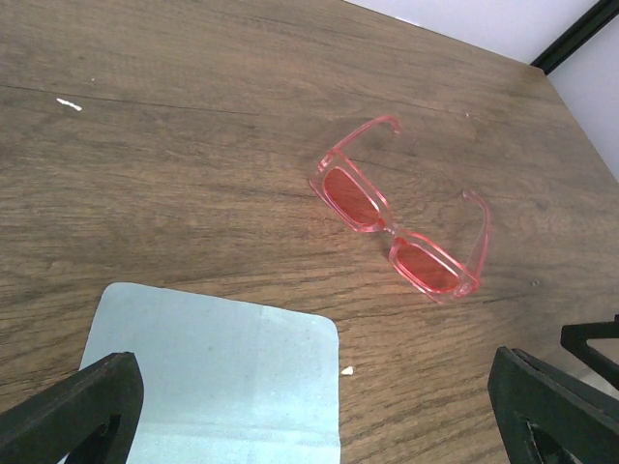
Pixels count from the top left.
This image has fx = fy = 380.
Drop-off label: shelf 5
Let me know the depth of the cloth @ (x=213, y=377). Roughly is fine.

202 millimeters

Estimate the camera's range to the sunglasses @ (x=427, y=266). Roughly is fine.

314 millimeters

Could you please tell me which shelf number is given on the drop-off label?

The drop-off label gives shelf 5.

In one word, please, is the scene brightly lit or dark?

Bright

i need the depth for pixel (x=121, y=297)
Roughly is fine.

201 millimeters

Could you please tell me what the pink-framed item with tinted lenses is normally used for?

It is normally worn to shield the eyes from bright sunlight.

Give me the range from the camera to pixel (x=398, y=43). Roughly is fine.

490 millimeters

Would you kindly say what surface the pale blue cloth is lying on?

A brown wood-grain surface

